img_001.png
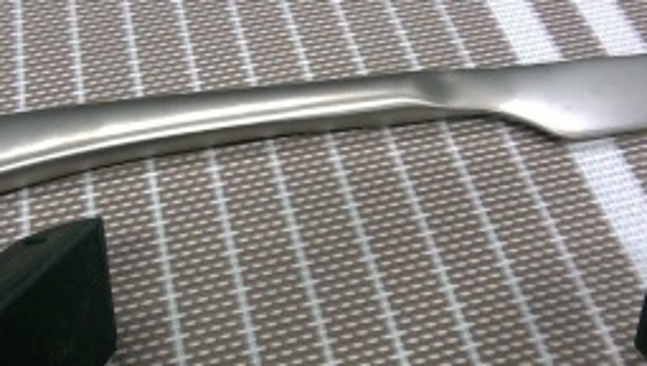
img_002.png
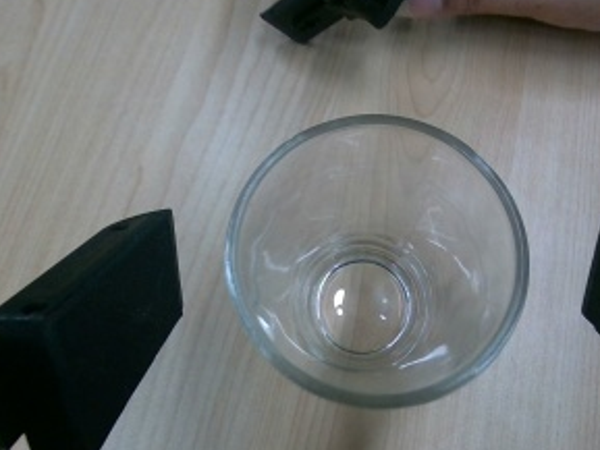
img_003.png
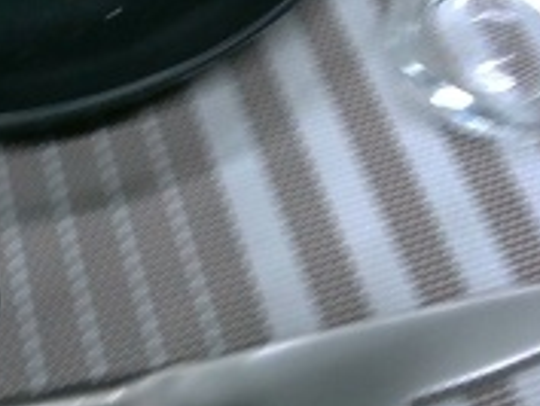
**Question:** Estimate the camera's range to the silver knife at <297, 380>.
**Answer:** 140mm

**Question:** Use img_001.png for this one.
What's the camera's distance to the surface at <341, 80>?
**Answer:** 123mm

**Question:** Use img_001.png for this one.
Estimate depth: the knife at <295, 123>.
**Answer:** 119mm

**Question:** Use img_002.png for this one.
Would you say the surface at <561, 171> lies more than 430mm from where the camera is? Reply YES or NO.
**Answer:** NO

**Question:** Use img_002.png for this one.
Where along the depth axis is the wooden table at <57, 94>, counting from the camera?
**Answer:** 246mm

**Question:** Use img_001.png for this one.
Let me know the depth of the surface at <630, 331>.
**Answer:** 102mm

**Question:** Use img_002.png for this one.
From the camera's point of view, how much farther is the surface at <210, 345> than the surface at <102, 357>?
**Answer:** 127mm

